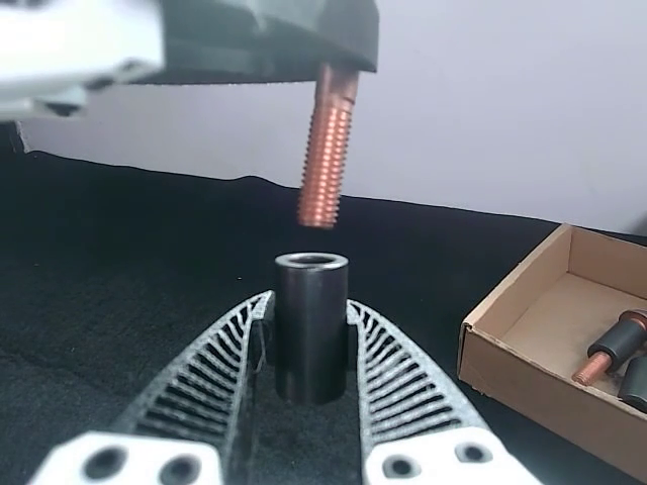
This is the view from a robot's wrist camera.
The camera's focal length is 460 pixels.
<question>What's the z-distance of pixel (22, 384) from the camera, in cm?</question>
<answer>Its depth is about 28.5 cm.</answer>
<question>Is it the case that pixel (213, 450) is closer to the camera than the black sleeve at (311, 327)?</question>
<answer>yep</answer>
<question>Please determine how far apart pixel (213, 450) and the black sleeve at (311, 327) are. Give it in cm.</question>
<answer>My estimate is 4.6 cm.</answer>
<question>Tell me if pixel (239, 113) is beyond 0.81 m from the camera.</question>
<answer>nope</answer>
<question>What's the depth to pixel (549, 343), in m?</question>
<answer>Its depth is about 0.281 m.</answer>
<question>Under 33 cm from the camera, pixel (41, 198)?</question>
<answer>nope</answer>
